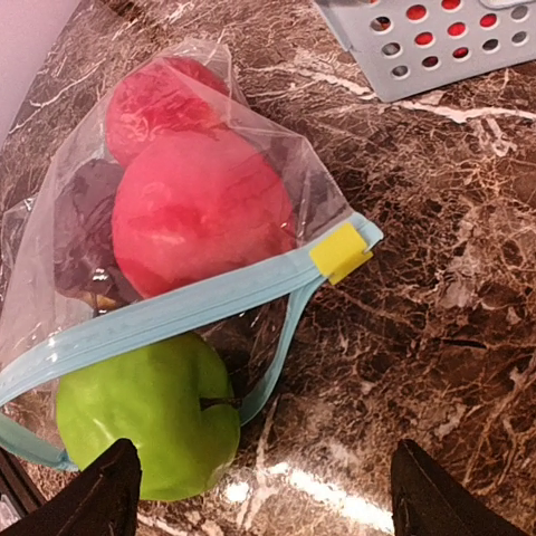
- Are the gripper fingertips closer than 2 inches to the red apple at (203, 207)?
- no
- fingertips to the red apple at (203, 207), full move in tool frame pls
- left: 0.9 inches, then up: 1.9 inches, then forward: 2.8 inches
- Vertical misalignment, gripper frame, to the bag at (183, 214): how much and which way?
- up: 1.8 inches
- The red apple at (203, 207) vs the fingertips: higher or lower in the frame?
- higher
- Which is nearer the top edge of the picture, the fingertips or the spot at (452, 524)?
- the fingertips
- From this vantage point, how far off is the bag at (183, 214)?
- 5.4 inches
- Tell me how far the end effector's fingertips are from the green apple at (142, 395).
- 1.9 inches
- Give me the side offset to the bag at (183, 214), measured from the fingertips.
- left: 1.2 inches
